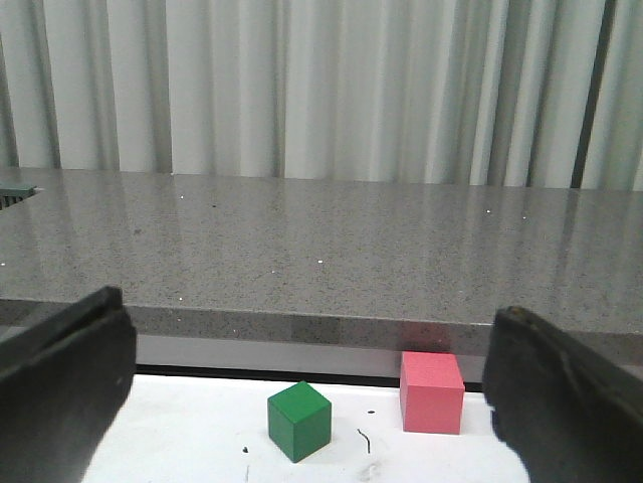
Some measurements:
line length the spot at column 339, row 283 to the spot at column 282, row 284 (millimeters): 75
the spot at column 463, row 136 ↔ the spot at column 339, row 74 distance (millimeters): 325
estimated 3D distance, the spot at column 167, row 164 to the spot at column 343, row 281 (millimeters): 755
